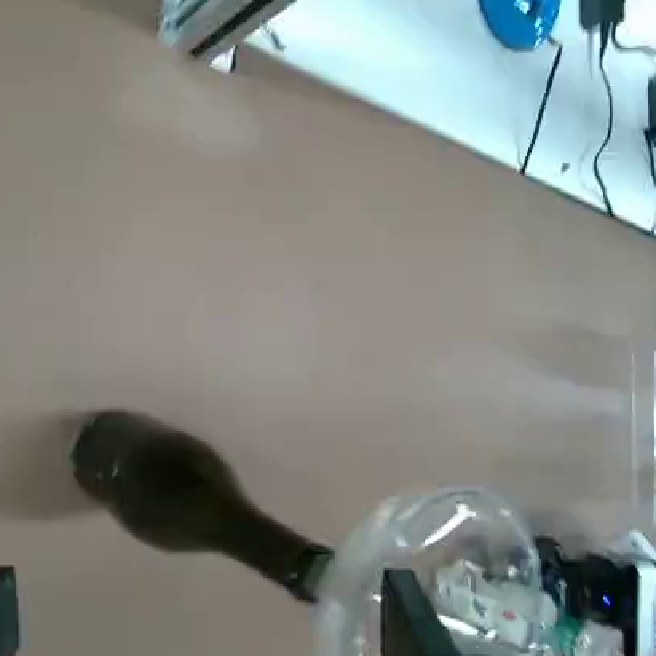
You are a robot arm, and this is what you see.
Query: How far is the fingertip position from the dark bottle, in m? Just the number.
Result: 0.248
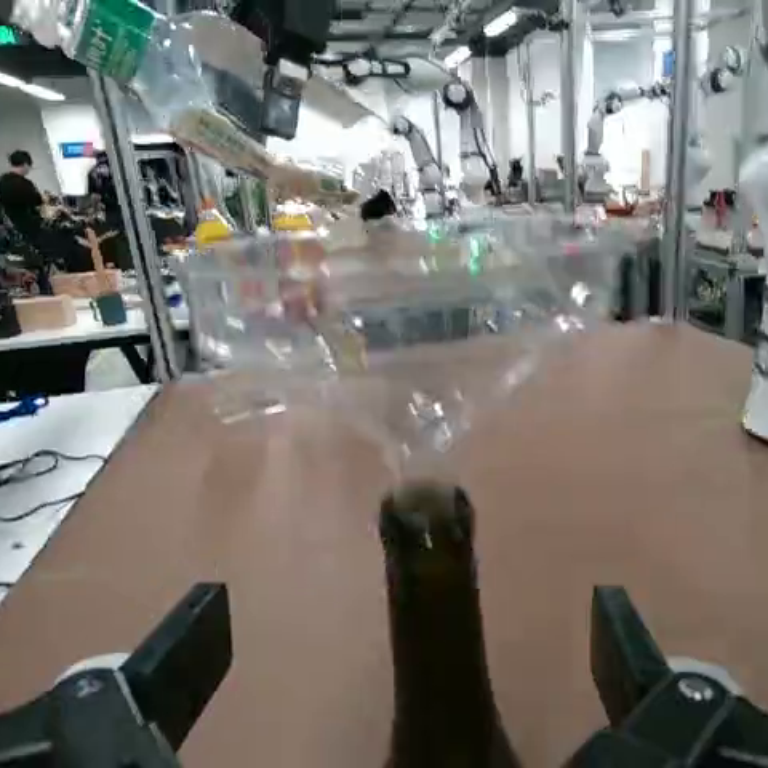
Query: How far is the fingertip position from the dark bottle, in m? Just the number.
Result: 0.070
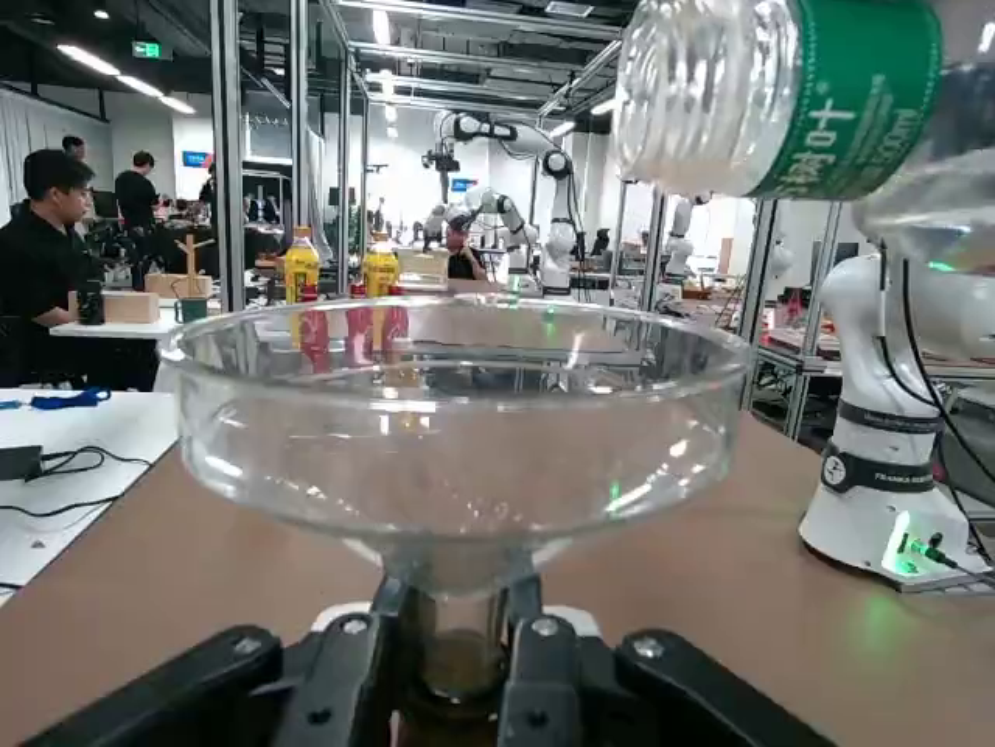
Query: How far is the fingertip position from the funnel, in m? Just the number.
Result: 0.078
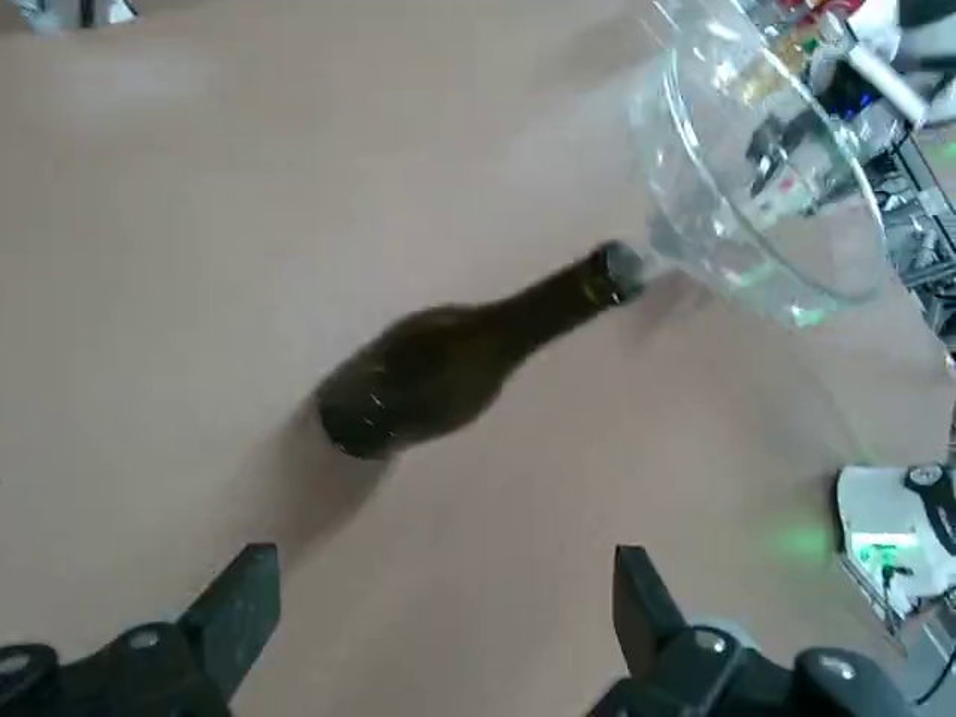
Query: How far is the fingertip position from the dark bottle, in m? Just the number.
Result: 0.188
